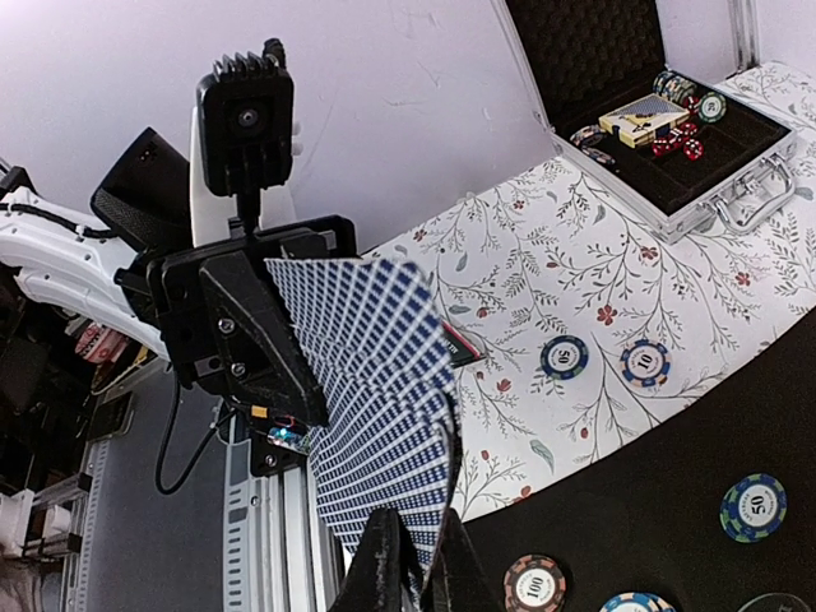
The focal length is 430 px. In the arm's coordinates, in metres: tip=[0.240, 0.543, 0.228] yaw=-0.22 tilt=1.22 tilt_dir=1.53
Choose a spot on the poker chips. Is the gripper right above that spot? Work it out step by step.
Poker chips: pixel (750, 506)
Where the gripper would land: (558, 575)
Error right in the picture ≈ 0.129 m
Error up in the picture ≈ 0.007 m
Picture right, in the arm's axes = (cos(yaw), sin(yaw)) = (cos(-0.22), sin(-0.22)) = (0.976, -0.218)
Picture up, in the arm's axes = (-sin(yaw), cos(yaw)) = (0.218, 0.976)
Move = error right · picture right + error up · picture up = 0.129 · (0.976, -0.218) + 0.007 · (0.218, 0.976) = (0.127, -0.021) m
Target = tip + move = (0.240, 0.543) + (0.127, -0.021) = (0.367, 0.522) m
Distance to move = √(0.127² + (-0.021)²) = 0.129 m
Lined up (within 0.02 m)? 0.129 ≥ 0.02, so no
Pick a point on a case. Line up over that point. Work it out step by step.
Case: pixel (700, 211)
Where the gripper would land: (558, 575)
Error right in the picture ≈ 0.195 m
Error up in the picture ≈ 0.249 m
Picture right, in the arm's axes = (cos(yaw), sin(yaw)) = (cos(-0.22), sin(-0.22)) = (0.976, -0.218)
Picture up, in the arm's axes = (-sin(yaw), cos(yaw)) = (0.218, 0.976)
Move = error right · picture right + error up · picture up = 0.195 · (0.976, -0.218) + 0.249 · (0.218, 0.976) = (0.245, 0.201) m
Target = tip + move = (0.240, 0.543) + (0.245, 0.201) = (0.485, 0.744) m
Distance to move = √(0.245² + 0.201²) = 0.317 m
Lined up to begin with (within 0.02 m)? 0.317 ≥ 0.02, so no
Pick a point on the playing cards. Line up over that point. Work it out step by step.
Playing cards: pixel (371, 370)
Where the gripper would land: (558, 575)
Error right in the picture ≈ 0.005 m, after correcting for the viewing angle (in raw pixels, the point is left of the landing spot)
Error up in the picture ≈ 0.026 m
Picture right, in the arm's axes = (cos(yaw), sin(yaw)) = (cos(-0.22), sin(-0.22)) = (0.976, -0.218)
Picture up, in the arm's axes = (-sin(yaw), cos(yaw)) = (0.218, 0.976)
Move = error right · picture right + error up · picture up = 0.005 · (0.976, -0.218) + 0.026 · (0.218, 0.976) = (0.011, 0.024) m
Target = tip + move = (0.240, 0.543) + (0.011, 0.024) = (0.251, 0.567) m
Distance to move = √(0.011² + 0.024²) = 0.026 m
Lined up to begin with (within 0.02 m)? 0.026 ≥ 0.02, so no
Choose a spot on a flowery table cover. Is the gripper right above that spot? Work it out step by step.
Flowery table cover: pixel (574, 268)
Where the gripper would land: (558, 575)
Error right in the picture ≈ 0.065 m
Error up in the picture ≈ 0.253 m
Picture right, in the arm's axes = (cos(yaw), sin(yaw)) = (cos(-0.22), sin(-0.22)) = (0.976, -0.218)
Picture up, in the arm's axes = (-sin(yaw), cos(yaw)) = (0.218, 0.976)
Move = error right · picture right + error up · picture up = 0.065 · (0.976, -0.218) + 0.253 · (0.218, 0.976) = (0.119, 0.233) m
Target = tip + move = (0.240, 0.543) + (0.119, 0.233) = (0.359, 0.776) m
Distance to move = √(0.119² + 0.233²) = 0.262 m
Lined up (within 0.02 m)? 0.262 ≥ 0.02, so no
